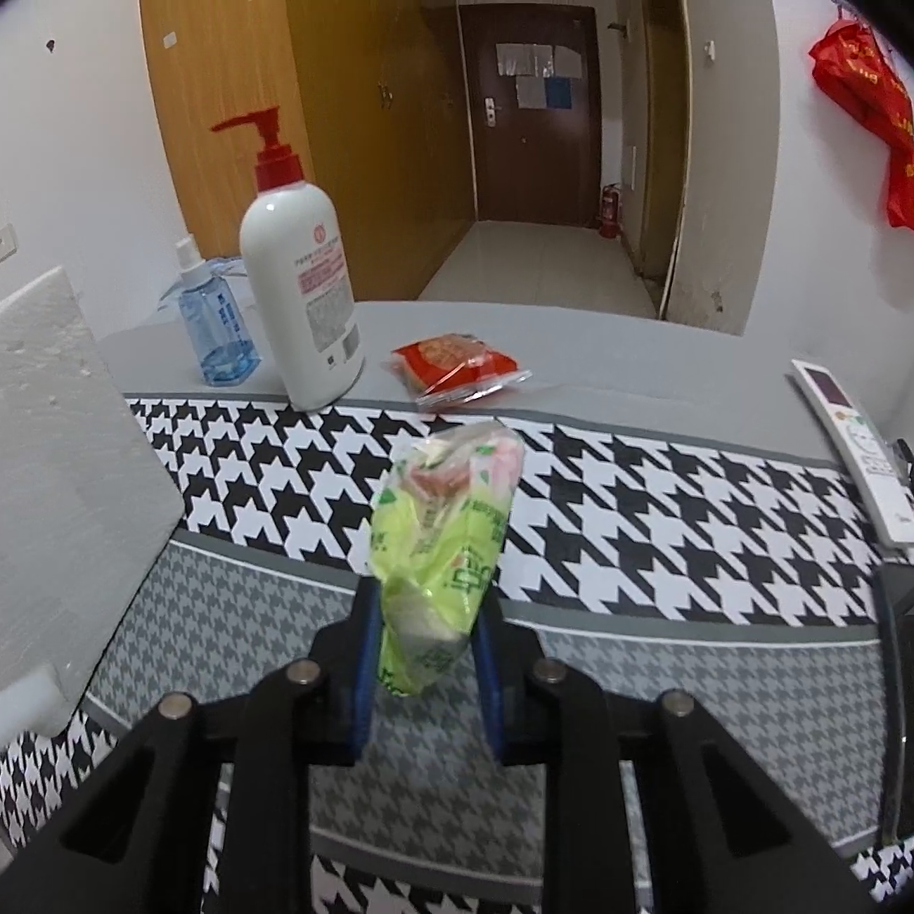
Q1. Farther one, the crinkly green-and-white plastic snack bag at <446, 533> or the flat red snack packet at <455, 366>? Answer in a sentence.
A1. When the crinkly green-and-white plastic snack bag at <446, 533> and the flat red snack packet at <455, 366> are compared by camera distance, the farther is the flat red snack packet.

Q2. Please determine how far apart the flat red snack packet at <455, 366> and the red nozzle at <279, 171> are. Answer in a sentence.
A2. The actual distance between the flat red snack packet at <455, 366> and the red nozzle at <279, 171> is close to 159 mm.

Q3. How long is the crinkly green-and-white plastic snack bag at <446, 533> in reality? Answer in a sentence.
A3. Taking its longest dimension, the crinkly green-and-white plastic snack bag at <446, 533> measures about 87 mm.

